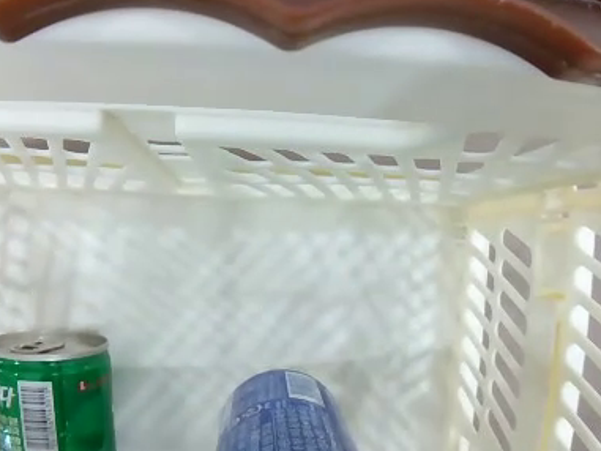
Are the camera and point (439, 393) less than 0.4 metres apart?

Yes.

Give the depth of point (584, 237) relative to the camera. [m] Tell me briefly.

Point (584, 237) sits 0.147 metres from the camera.

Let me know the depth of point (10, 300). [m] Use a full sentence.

From where the picture was taken, point (10, 300) is about 0.241 metres away.

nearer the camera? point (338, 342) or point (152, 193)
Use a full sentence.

Between point (338, 342) and point (152, 193), the lens is nearest to point (152, 193).

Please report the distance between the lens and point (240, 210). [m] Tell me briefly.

The camera's distance to point (240, 210) comes out to 0.238 metres.

